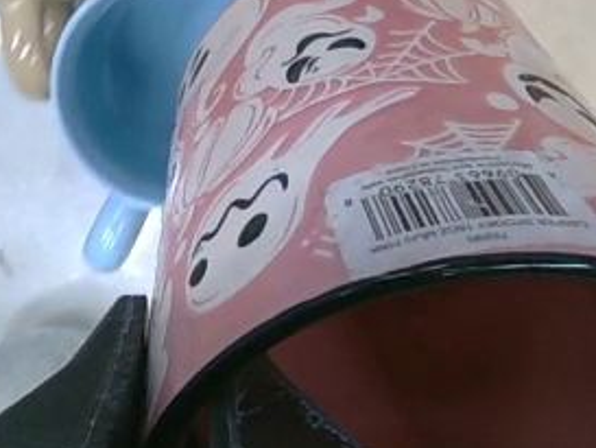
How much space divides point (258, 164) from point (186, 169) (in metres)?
0.024

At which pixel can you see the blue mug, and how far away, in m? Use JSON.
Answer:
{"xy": [127, 86], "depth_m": 0.364}

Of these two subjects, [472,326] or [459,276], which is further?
[472,326]

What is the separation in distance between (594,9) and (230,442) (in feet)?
1.113

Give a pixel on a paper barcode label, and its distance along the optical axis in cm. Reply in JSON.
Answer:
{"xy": [459, 210], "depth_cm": 9.4}

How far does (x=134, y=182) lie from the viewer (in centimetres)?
32.7

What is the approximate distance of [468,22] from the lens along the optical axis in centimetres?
14.1

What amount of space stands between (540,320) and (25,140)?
0.975 ft

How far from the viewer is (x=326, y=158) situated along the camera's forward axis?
107mm

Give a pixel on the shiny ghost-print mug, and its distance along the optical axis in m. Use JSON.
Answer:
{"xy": [350, 75], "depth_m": 0.122}

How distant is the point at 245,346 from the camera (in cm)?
9.4

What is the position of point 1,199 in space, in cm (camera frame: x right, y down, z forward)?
(-14.6, -1.2, 40.7)

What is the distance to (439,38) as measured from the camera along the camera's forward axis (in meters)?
0.132

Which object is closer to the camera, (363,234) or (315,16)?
(363,234)

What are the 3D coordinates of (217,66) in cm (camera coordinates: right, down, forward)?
(-1.5, -2.8, 15.0)

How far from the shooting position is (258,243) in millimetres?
102

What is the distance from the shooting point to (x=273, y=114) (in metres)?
0.122

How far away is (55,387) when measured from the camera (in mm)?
98

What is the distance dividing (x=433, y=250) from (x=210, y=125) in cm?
5.6
